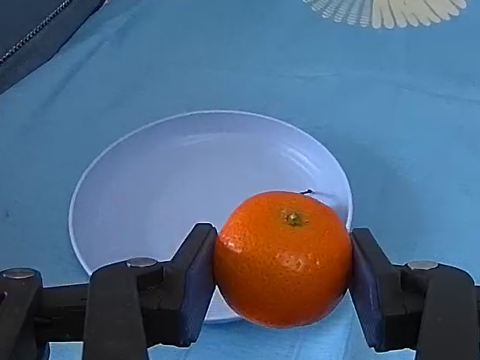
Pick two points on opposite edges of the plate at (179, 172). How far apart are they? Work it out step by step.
True span ~ 19.3 cm
Opposite edges: (70, 204), (335, 159)
Span in pixels = sqrt((335 - 70)**2 + (204 - 159)**2) = 269 px
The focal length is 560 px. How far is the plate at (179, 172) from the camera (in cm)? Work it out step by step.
Distance from the camera = focal length * true span / span in pixels = 560 * 19.3 / 269 = 40.2 cm
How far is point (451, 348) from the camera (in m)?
0.070
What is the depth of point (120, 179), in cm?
40.8
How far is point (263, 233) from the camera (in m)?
0.123
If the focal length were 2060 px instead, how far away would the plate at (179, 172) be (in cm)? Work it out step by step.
Distance from the camera = focal length * true span / span in pixels = 2060 * 19.3 / 269 = 147.8 cm
